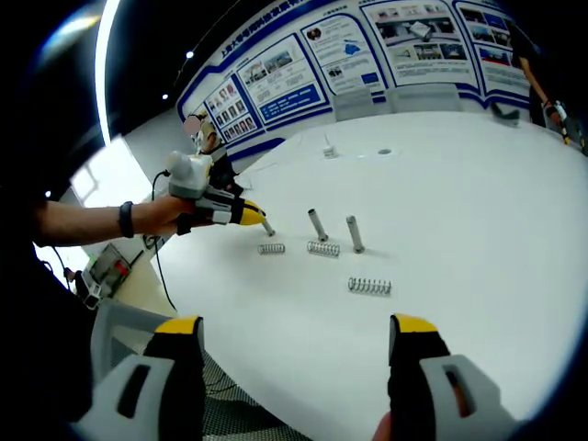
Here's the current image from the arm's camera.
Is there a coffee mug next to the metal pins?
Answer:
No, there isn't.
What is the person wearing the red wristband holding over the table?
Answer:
The wristband is dark, not red; they're holding a gripper with yellow tips.
How far does the camera sit from point (331, 119)? Roughly is fine.
Answer:
The picture puts point (331, 119) at a depth of 2.13m.
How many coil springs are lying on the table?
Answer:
Three
